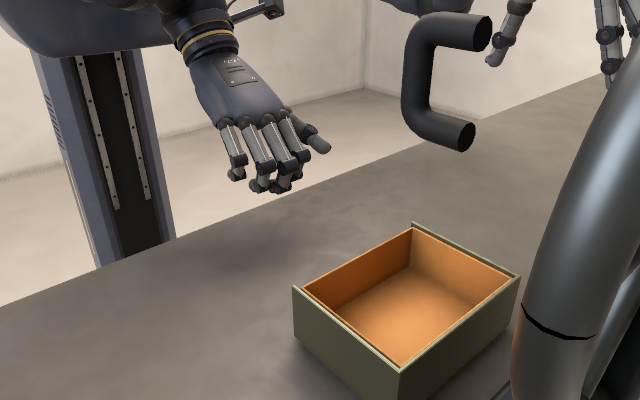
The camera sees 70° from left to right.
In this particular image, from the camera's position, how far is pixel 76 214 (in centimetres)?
202.1

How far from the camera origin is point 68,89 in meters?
0.74

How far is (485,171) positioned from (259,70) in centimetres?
269.7

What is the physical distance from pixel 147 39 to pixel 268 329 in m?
0.43

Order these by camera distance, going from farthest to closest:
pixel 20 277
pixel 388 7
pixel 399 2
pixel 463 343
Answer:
pixel 388 7, pixel 20 277, pixel 399 2, pixel 463 343

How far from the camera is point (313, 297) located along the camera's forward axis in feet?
1.06

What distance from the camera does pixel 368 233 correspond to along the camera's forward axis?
484mm

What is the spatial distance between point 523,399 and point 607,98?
0.09 m

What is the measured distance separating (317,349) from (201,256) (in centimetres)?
17.4

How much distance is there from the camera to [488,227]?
0.49 m

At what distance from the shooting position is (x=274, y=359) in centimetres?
33.7

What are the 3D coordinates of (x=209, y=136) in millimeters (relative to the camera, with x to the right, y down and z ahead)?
(-687, -395, 2843)

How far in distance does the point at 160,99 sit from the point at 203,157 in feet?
1.63

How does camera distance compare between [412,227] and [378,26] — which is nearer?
[412,227]

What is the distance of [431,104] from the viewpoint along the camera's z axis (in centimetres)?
333.3

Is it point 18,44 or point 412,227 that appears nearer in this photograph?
point 412,227

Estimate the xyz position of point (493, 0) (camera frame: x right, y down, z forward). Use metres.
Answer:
(1.040, -1.196, 2.742)

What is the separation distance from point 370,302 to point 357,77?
3527 millimetres

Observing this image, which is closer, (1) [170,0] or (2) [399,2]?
(1) [170,0]

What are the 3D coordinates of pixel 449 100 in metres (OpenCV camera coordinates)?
(0.907, -0.697, 3.205)

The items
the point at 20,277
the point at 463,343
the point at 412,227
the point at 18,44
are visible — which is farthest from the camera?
the point at 18,44

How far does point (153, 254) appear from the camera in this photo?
0.45 metres

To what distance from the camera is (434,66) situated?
3209 mm
